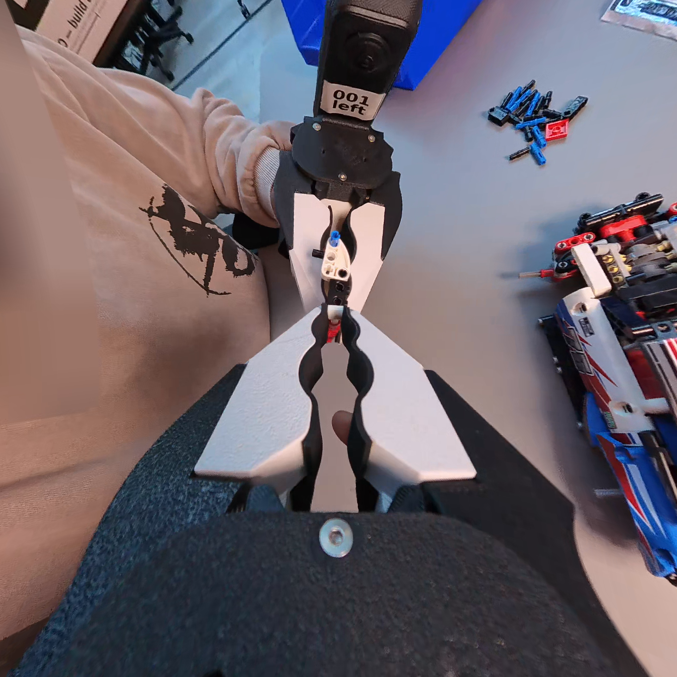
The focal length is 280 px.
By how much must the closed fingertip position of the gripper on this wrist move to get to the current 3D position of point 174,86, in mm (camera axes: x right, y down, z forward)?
(-1506, -2299, 2459)

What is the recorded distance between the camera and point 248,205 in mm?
353

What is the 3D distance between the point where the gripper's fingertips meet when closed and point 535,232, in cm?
21.3

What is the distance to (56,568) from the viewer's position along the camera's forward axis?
193mm

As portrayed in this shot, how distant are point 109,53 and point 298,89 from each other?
0.370 meters

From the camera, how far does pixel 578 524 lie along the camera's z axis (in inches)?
7.54

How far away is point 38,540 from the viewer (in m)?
0.185

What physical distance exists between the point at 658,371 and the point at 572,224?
0.151 meters

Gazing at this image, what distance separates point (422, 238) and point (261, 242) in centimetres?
23.1

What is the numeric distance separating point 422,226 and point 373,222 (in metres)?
0.129

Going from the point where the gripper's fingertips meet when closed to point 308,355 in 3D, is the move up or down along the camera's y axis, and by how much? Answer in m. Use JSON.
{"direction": "down", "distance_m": 0.021}

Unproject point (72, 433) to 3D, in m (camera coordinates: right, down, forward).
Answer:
(-0.191, 0.068, 0.204)

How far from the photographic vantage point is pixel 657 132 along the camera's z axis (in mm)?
225

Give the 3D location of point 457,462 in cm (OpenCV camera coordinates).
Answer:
(2.8, 2.9, 6.6)

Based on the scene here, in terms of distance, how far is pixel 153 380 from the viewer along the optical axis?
9.89 inches

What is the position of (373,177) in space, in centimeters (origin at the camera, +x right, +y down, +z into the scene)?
(2.5, -11.4, 20.1)

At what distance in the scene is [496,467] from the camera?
0.065 metres

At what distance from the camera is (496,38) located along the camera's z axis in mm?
317

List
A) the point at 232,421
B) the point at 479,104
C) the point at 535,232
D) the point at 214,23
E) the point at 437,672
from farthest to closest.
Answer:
the point at 214,23 > the point at 479,104 > the point at 535,232 > the point at 232,421 > the point at 437,672

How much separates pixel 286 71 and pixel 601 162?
528mm

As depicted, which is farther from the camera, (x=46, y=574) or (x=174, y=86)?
(x=174, y=86)

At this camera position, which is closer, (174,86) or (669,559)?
(669,559)

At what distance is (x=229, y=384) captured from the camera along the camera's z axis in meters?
0.087

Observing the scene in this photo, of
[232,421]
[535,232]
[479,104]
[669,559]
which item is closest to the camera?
[232,421]

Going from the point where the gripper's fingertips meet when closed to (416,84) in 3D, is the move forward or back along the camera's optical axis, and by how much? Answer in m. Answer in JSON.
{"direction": "forward", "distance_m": 0.194}

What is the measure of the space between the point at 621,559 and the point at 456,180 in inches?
13.03

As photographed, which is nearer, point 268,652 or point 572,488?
point 268,652
